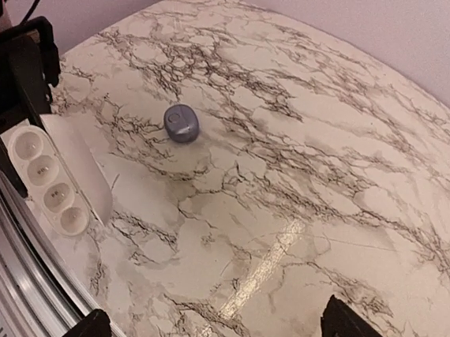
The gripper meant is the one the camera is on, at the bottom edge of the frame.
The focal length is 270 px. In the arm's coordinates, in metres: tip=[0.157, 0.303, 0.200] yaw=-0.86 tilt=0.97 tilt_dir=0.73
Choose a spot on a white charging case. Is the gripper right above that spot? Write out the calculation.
White charging case: pixel (55, 165)
Where the gripper would land: (218, 327)
Offset right in the picture ~ -0.077 m
Offset up in the picture ~ 0.070 m
Picture right, in the arm's axes = (cos(yaw), sin(yaw)) = (cos(-0.86), sin(-0.86)) = (0.652, -0.758)
Picture up, in the arm's axes = (-sin(yaw), cos(yaw)) = (0.758, 0.652)
Move = offset right * picture right + offset up * picture up = -0.077 * (0.652, -0.758) + 0.070 * (0.758, 0.652) = (0.003, 0.104) m
Goal = tip + move = (0.157, 0.303) + (0.003, 0.104) = (0.160, 0.407) m
Length of the move = sqrt(0.003**2 + 0.104**2) = 0.104 m
Lined up (within 0.02 m)? 0.104 >= 0.02, so no
